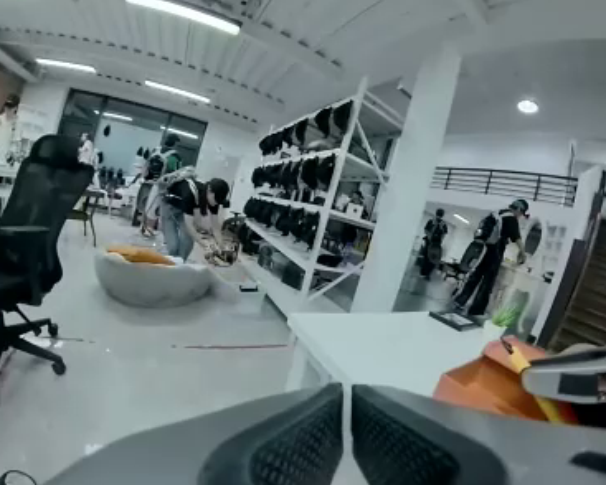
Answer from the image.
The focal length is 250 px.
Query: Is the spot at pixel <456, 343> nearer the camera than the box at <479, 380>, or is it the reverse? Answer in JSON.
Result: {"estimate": "box at <479, 380>"}
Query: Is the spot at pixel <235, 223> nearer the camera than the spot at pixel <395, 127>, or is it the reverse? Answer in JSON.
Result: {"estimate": "spot at pixel <395, 127>"}
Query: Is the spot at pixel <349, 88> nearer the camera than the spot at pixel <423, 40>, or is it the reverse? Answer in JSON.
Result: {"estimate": "spot at pixel <423, 40>"}
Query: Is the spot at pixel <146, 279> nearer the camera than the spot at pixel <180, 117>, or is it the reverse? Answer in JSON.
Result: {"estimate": "spot at pixel <146, 279>"}
